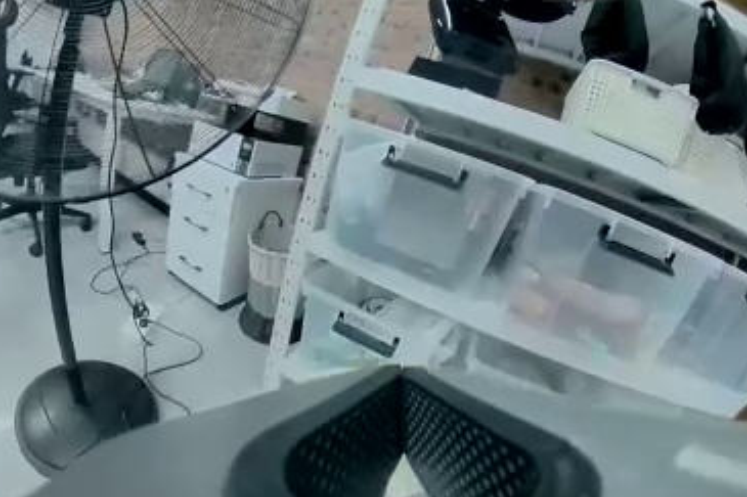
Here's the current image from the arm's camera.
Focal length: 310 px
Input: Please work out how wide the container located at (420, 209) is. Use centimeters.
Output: 36.8 centimeters
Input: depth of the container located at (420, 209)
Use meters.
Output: 0.632 meters
